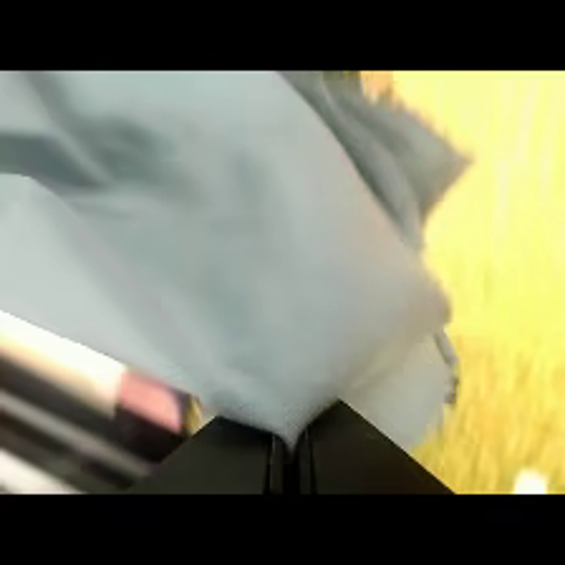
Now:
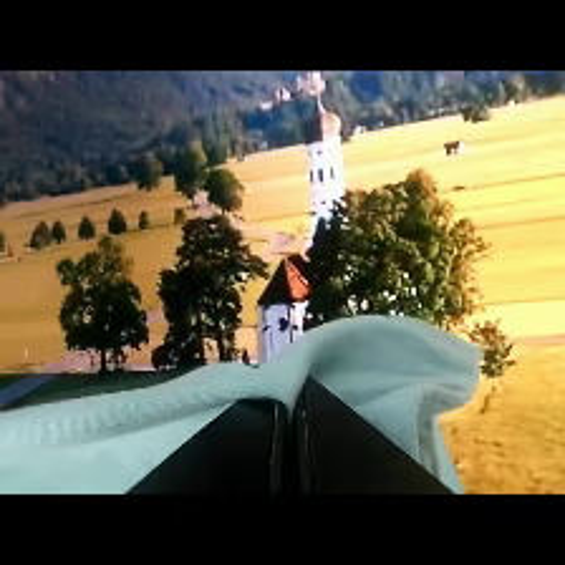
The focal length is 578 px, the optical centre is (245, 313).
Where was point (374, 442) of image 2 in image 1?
on the gripper
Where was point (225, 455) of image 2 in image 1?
on the gripper
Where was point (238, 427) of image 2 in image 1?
on the gripper
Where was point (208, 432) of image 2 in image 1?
on the gripper
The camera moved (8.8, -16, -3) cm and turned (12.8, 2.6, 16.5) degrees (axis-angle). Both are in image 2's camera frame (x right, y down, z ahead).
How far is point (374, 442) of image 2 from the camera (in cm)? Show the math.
Same point in image 1: it moves with the camera, so can't triangulate
Depth by eye: about 12.2 cm
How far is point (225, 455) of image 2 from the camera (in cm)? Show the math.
Same point in image 1: it moves with the camera, so can't triangulate
Depth by eye: about 11.5 cm
